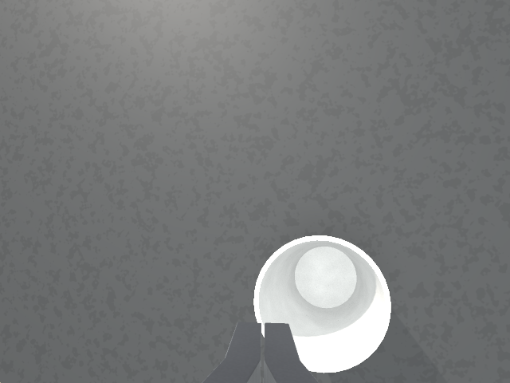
### What's the image-vertical offset of the spot at (188, 80) from the gripper's line in the wrist camera?
Up by 12.7 cm.

### Is the gripper currently to the right of the cup at pixel (325, 301), so that it must move left? Reply YES or NO.
NO.

### The spot at (387, 334) vs. the spot at (92, 260) — which is nearer the gripper?
The spot at (387, 334).

### Horizontal alignment with the spot at (188, 80) requires moving which way, left or right?
Left.

### How far ahead of the fingertips is the cup at pixel (325, 301), measured along the gripper's pointing direction?
Roughly 20.1 cm.

### Project the fingertip-to-spot at (188, 80) vector onto the approach axis: how long is it?
Roughly 25.8 cm.

